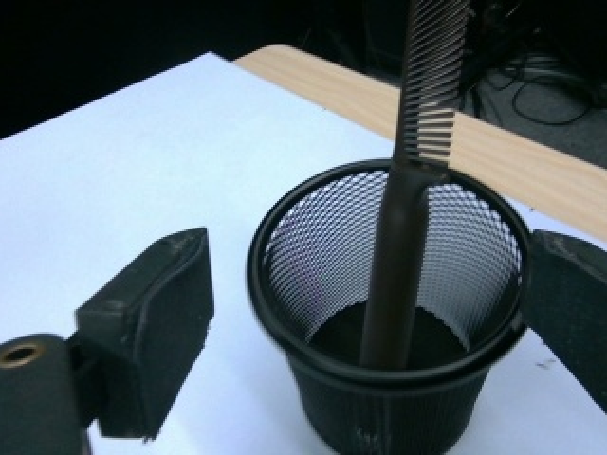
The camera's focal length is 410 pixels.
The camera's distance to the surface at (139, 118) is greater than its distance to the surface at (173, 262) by 33 cm.
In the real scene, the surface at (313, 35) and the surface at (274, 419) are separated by 142 cm, point to point.
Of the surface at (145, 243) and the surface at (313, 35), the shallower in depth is the surface at (145, 243).
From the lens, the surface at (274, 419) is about 19 cm away.
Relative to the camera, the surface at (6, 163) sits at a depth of 38 cm.
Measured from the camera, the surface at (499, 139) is 34 cm away.
